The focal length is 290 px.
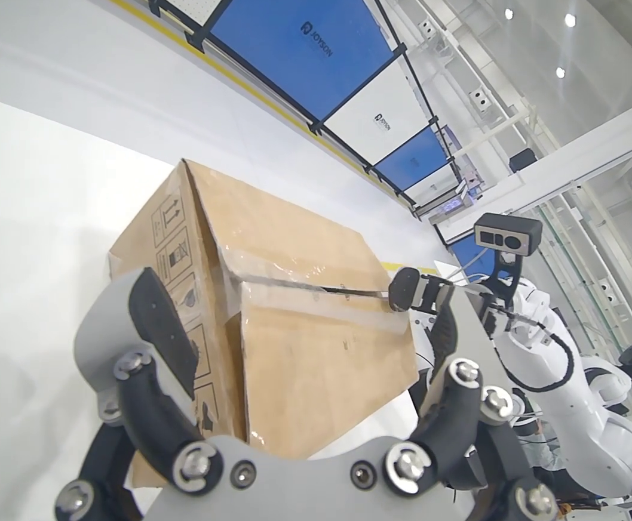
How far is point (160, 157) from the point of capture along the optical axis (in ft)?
4.267

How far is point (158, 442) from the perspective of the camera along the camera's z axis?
2.45 inches

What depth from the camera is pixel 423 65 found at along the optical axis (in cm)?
511.5

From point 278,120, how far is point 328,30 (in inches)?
30.41

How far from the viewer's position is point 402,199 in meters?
5.414

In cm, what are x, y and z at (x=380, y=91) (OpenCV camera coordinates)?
(65.9, -175.1, 300.7)

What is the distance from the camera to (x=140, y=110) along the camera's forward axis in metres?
1.320

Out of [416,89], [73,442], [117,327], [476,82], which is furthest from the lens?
[476,82]

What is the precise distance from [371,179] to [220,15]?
9.086 feet

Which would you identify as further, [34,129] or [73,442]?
[34,129]

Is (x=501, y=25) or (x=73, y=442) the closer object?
(x=73, y=442)

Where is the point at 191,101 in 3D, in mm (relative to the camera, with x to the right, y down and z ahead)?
(-744, -954, 1684)

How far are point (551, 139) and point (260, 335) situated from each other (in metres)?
6.815

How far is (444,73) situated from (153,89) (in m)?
5.405

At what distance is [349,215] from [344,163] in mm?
934

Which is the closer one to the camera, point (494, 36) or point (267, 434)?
point (267, 434)

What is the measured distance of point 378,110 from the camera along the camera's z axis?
3.230m

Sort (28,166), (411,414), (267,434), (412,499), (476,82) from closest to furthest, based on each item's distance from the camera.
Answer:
(412,499) → (267,434) → (28,166) → (411,414) → (476,82)

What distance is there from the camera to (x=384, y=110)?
10.697ft

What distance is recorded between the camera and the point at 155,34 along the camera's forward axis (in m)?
1.673

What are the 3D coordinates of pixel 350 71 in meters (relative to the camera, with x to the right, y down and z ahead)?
(0.319, -1.749, 2.680)

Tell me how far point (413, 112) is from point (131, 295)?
13.075ft

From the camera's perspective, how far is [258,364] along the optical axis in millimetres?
185
